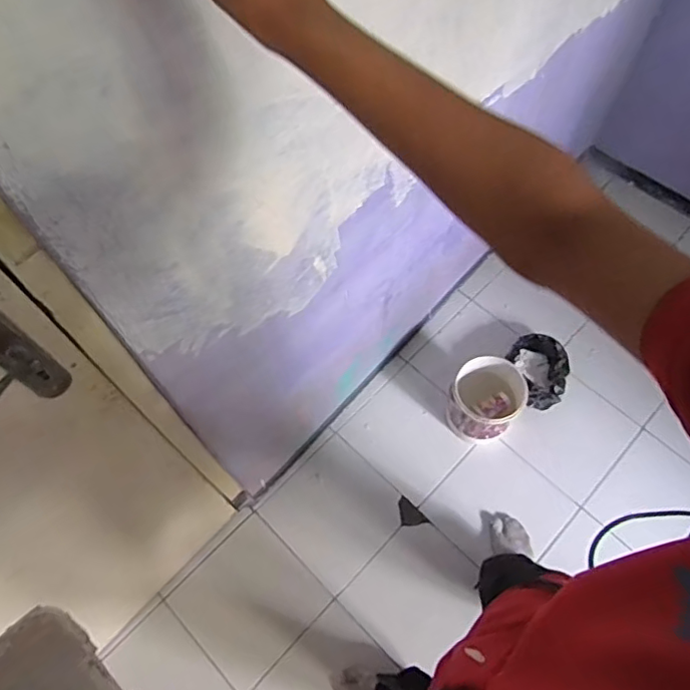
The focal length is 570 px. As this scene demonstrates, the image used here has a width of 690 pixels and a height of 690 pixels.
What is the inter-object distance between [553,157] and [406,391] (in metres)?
1.32

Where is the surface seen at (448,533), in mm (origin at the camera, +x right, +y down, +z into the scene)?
(270, 489, 1478)

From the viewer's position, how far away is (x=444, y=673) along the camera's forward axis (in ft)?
1.94

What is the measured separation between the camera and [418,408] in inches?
64.74

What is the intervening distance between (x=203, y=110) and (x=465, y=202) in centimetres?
31.1

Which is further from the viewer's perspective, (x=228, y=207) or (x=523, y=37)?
(x=523, y=37)

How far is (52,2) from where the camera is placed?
39.2 cm

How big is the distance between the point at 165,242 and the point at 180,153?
10.4 cm

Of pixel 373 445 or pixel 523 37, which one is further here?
pixel 373 445

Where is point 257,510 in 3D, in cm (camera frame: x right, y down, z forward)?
(-23.3, 44.1, 150.8)

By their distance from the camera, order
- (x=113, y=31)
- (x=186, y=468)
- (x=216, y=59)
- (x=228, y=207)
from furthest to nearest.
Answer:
(x=186, y=468)
(x=228, y=207)
(x=216, y=59)
(x=113, y=31)

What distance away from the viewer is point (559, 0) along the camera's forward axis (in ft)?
3.38

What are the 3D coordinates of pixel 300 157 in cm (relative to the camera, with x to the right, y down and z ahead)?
(-5.7, -23.7, 72.1)

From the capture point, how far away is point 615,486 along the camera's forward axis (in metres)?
1.48

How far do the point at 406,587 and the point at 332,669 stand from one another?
10.28 inches

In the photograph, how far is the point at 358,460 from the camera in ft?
5.20

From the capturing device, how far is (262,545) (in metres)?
1.47

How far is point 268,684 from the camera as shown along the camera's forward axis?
4.383ft

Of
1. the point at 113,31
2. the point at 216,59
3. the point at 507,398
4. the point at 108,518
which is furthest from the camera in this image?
the point at 507,398

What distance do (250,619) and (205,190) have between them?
45.23 inches

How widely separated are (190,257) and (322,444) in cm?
101.6

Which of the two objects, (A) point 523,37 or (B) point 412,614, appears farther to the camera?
(B) point 412,614

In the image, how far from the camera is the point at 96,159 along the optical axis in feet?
1.64
